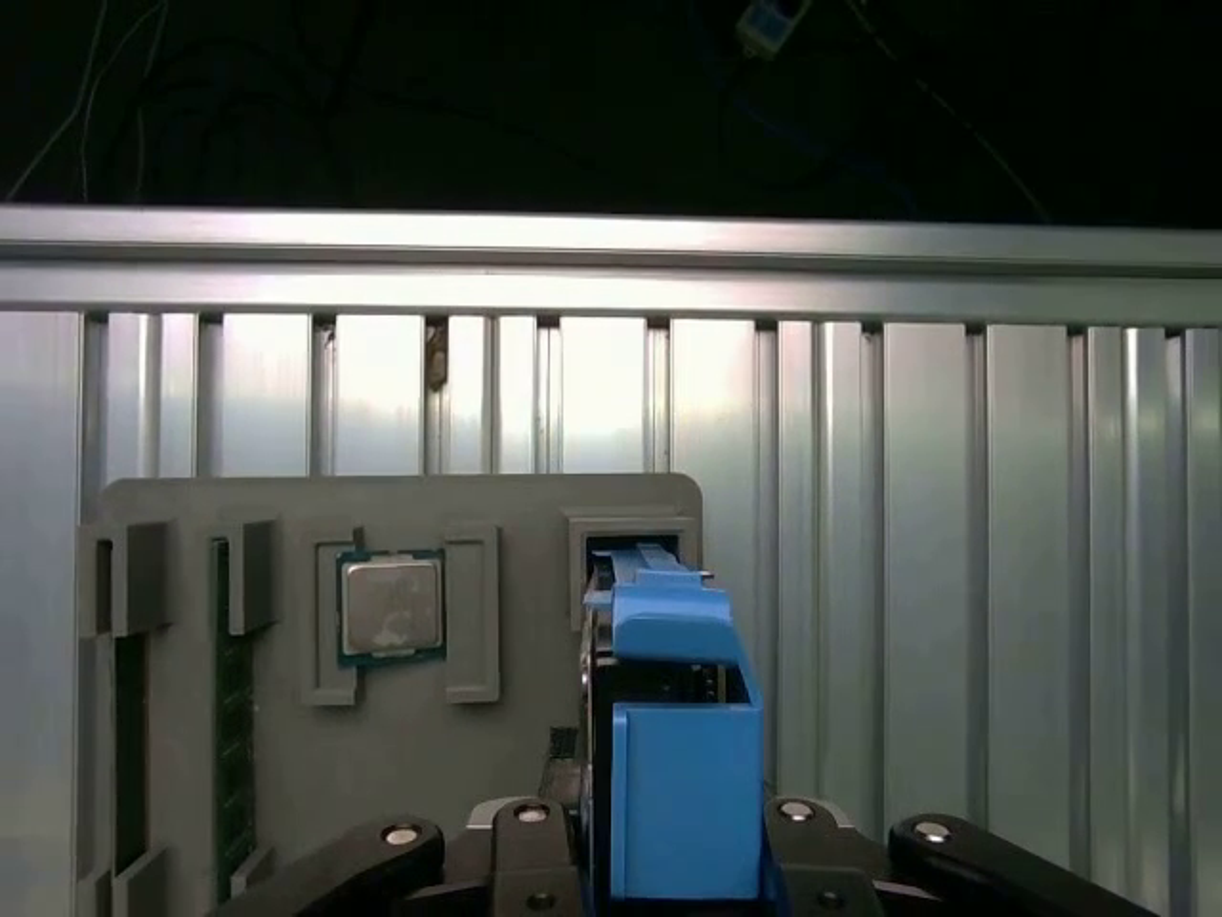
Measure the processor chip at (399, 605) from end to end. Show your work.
Physical span ≈ 3.3 cm
Endpoints: (339, 608), (441, 604)
Span in the image = sqrt((441 - 339)^2 + (608 - 604)^2) = 102 px
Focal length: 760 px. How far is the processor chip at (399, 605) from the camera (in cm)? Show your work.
Depth = focal length * physical span / span in the image = 760 * 3.3 / 102 = 24.6 cm
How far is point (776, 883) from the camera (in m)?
0.10
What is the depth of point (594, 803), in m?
0.11
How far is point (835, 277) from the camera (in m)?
0.28
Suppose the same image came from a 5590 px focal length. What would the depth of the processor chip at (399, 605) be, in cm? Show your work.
Depth = focal length * physical span / span in the image = 5590 * 3.3 / 102 = 180.9 cm
